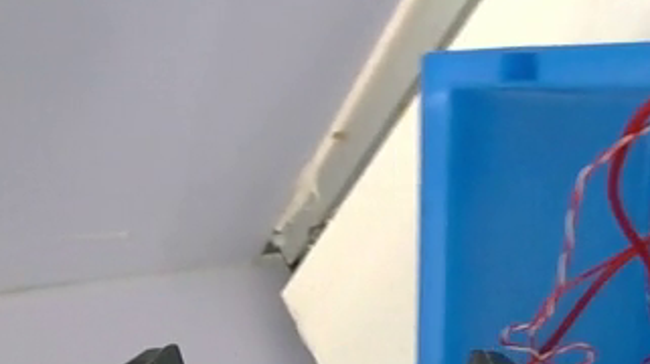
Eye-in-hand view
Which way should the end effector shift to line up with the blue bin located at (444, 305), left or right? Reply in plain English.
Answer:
Right, no doubt.
